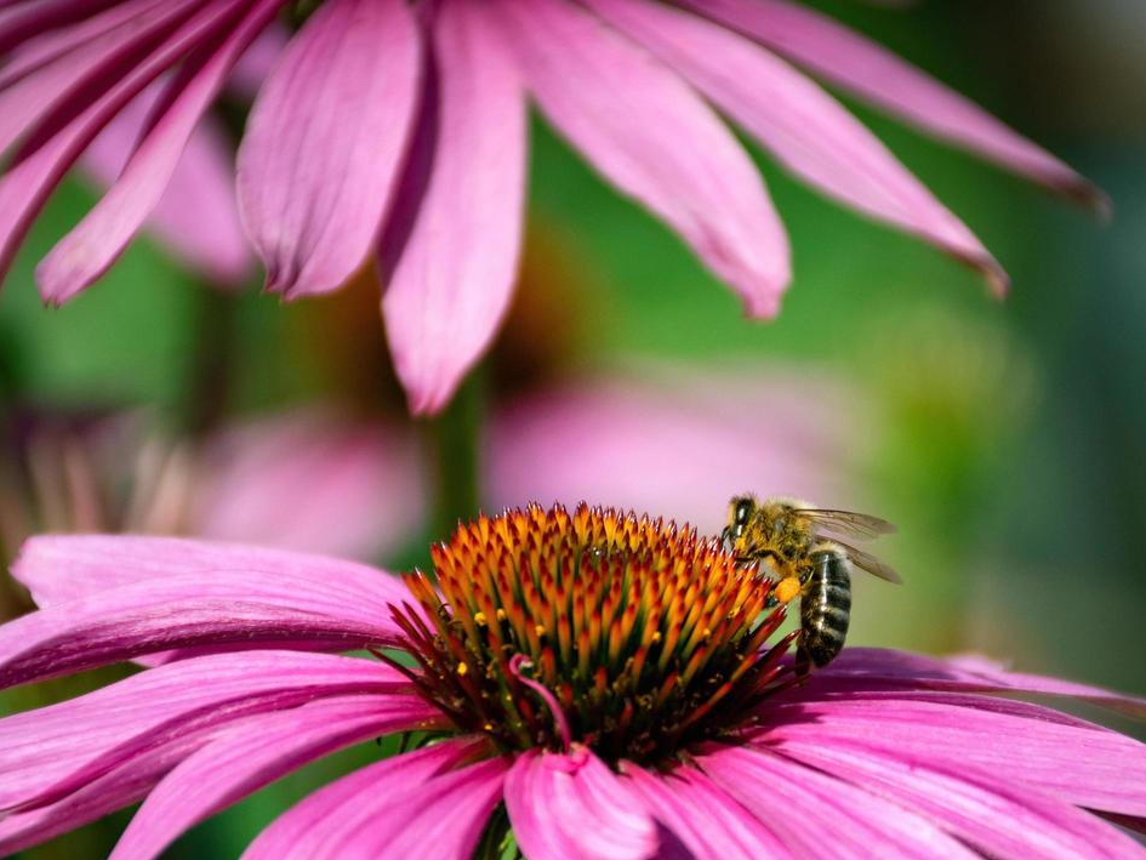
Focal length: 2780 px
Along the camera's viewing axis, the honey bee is 0.229 m out.
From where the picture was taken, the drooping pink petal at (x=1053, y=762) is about 0.173 m away.
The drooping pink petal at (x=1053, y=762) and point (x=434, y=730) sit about 0.041 m from each other.
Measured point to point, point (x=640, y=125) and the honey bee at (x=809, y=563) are 0.050 m apart.
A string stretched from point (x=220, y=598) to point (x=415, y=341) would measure 0.021 m.
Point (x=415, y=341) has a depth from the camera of 0.179 m.
